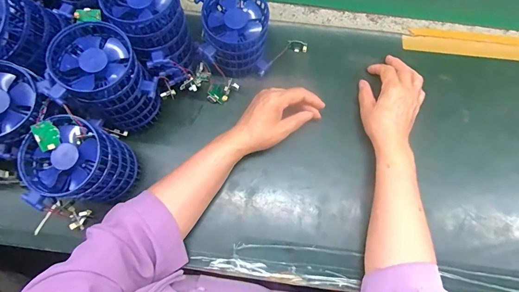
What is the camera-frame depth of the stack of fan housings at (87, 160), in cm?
42.3
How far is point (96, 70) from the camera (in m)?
0.398
